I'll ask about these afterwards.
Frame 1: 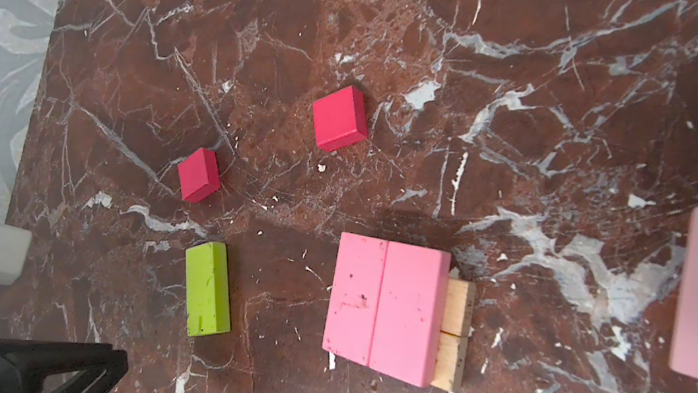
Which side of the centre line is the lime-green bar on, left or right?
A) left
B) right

A)

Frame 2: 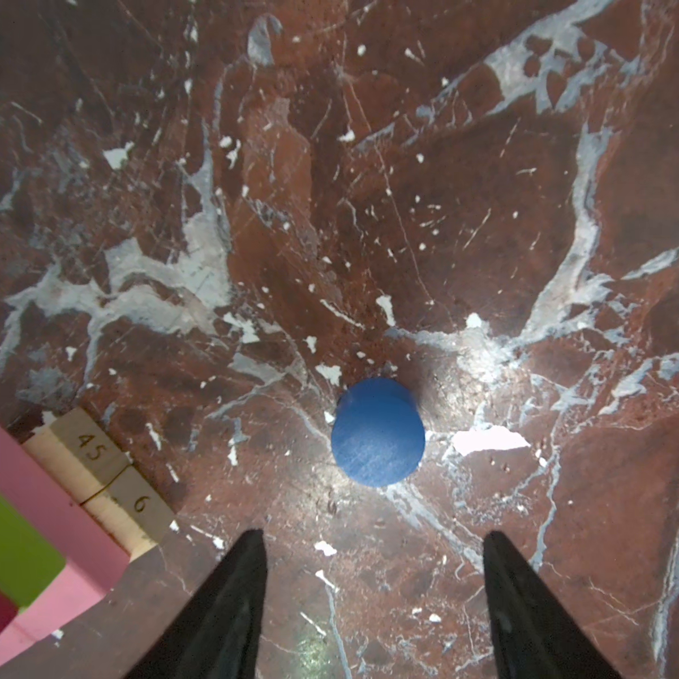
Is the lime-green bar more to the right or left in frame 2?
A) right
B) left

B)

